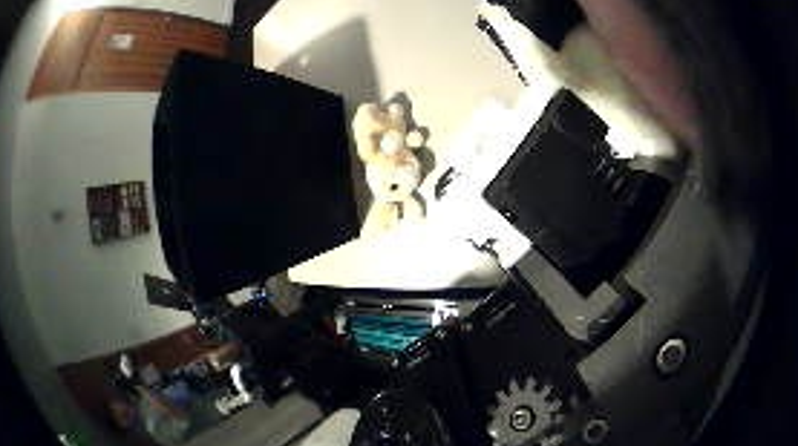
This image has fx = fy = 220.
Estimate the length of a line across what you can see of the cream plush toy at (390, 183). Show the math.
Actual size ≈ 16.8 cm
Endpoints: (385, 109), (394, 223)
Apparent size = √((394 - 385)² + (223 - 109)²) = 114 px
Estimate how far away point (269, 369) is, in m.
0.72
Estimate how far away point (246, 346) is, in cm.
64.5
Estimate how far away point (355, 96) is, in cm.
37.6
